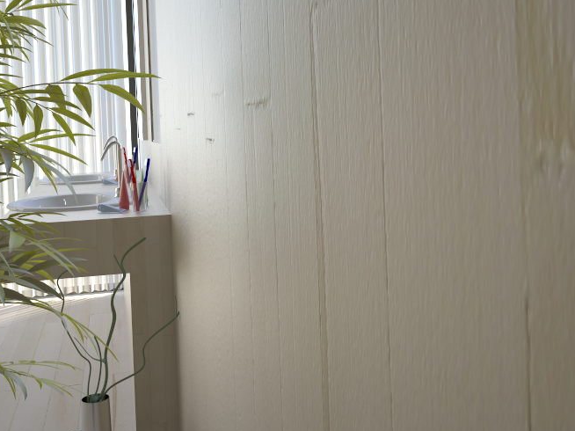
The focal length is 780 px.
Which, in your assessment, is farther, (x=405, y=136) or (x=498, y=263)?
(x=405, y=136)

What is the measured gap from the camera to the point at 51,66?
4.76m

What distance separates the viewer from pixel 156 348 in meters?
2.54

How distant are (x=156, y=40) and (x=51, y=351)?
1.71 m

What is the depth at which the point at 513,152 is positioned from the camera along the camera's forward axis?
35 cm

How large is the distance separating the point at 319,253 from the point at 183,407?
1.79 meters

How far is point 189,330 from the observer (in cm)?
205

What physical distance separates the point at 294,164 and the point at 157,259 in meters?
1.79

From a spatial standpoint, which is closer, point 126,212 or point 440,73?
point 440,73

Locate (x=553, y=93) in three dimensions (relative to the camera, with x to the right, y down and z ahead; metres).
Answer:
(0.11, -0.05, 0.31)

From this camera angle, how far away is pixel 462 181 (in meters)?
0.40

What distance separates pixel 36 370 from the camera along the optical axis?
353cm

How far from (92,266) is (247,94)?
1586mm

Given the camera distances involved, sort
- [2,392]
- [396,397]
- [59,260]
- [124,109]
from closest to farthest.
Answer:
[396,397] → [59,260] → [2,392] → [124,109]

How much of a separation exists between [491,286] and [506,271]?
19 mm

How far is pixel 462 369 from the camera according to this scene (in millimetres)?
422

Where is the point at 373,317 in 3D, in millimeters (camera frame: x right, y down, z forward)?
(61, 72, 564)

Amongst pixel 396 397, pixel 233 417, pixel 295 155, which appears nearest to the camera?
pixel 396 397

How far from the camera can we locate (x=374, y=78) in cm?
52

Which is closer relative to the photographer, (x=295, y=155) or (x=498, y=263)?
(x=498, y=263)

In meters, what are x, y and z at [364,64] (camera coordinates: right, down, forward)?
(0.05, -0.11, 0.54)

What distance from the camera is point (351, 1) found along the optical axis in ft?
1.84

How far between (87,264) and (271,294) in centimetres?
164
